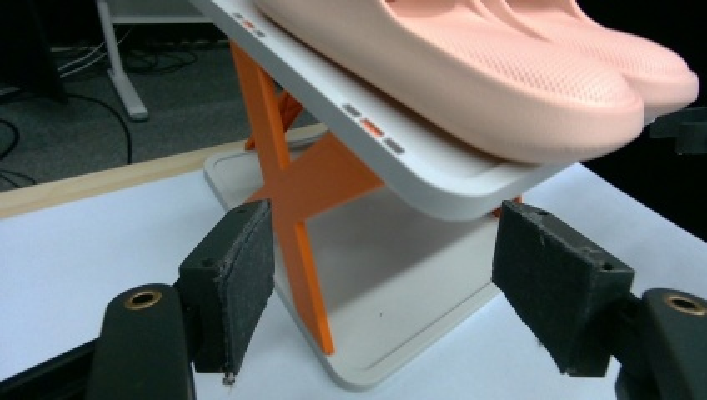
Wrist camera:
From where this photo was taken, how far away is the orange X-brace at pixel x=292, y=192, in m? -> 0.205 metres from the camera.
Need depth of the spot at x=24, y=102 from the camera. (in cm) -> About 143.0 centimetres.
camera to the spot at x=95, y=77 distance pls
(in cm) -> The spot at x=95, y=77 sits about 166.0 centimetres away.
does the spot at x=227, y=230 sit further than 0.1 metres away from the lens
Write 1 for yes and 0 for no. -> 0
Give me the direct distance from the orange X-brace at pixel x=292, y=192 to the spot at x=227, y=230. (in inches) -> I get 4.8 inches.
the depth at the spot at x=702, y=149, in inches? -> About 10.9 inches.
